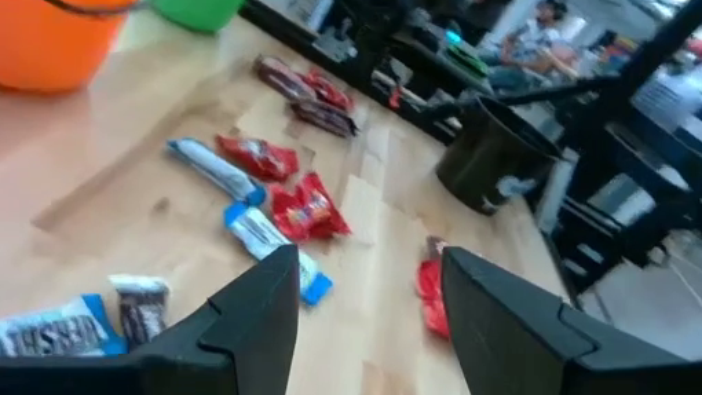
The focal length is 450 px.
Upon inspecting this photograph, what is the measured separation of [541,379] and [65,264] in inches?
9.84

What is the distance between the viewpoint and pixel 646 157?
0.83 m

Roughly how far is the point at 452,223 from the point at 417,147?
0.569 feet

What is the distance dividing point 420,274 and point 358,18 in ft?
1.55

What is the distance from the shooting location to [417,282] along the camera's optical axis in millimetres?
407

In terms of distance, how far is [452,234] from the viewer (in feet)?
1.72

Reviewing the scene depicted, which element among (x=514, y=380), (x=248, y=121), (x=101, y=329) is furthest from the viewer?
(x=248, y=121)

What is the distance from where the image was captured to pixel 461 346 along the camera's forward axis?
9.6 centimetres

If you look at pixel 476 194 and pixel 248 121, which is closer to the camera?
pixel 248 121

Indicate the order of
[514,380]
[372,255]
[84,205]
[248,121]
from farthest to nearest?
[248,121] > [372,255] > [84,205] > [514,380]

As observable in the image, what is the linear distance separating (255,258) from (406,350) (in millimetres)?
132

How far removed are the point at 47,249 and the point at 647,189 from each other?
91.4cm

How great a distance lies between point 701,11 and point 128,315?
2.593ft

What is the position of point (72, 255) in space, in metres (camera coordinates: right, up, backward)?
(-0.156, -0.032, -0.242)

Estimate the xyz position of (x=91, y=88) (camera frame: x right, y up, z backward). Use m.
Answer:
(-0.217, 0.091, -0.360)

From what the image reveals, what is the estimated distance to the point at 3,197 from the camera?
9.59 inches

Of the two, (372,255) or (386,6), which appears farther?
(386,6)

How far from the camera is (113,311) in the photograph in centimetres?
23.2

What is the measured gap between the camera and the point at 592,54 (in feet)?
10.85

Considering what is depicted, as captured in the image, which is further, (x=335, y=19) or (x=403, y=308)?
(x=335, y=19)

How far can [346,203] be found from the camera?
0.45m

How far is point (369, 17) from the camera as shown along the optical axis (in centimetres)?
69.5

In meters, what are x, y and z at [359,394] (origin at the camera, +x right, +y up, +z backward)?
(0.005, -0.123, -0.282)
